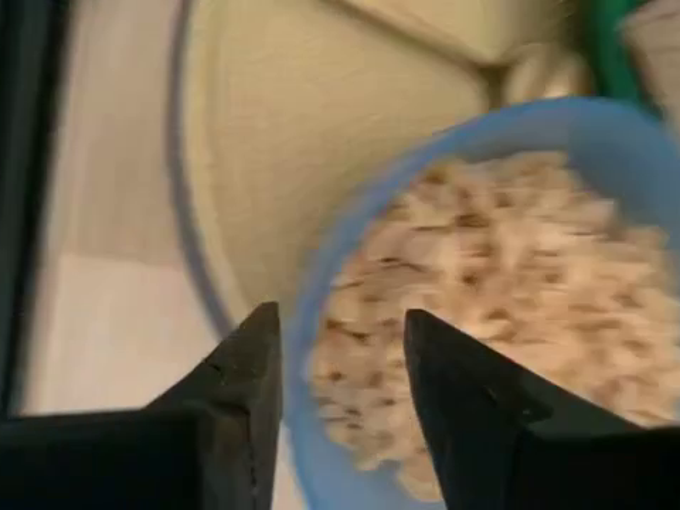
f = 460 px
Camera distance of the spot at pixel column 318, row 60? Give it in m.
about 0.173 m

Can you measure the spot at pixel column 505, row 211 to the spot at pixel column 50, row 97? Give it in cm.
about 15.6 cm

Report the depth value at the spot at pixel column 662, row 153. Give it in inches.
about 6.1 in

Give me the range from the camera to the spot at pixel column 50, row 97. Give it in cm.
about 15.1 cm

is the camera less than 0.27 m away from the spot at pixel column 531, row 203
yes

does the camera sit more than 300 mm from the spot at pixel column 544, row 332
no

